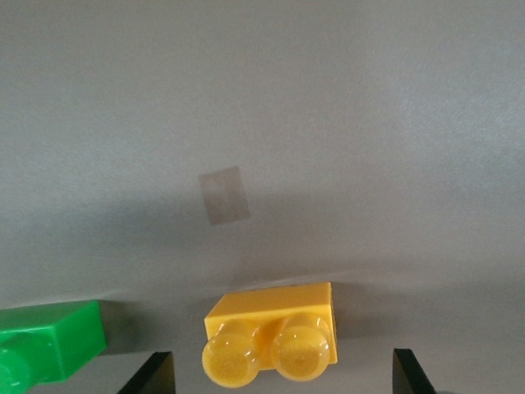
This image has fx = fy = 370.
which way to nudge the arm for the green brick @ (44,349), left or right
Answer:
Left
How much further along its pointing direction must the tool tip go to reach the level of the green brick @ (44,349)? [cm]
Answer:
Approx. 1.6 centimeters
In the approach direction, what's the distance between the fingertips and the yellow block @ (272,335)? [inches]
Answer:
Approx. 0.6 inches
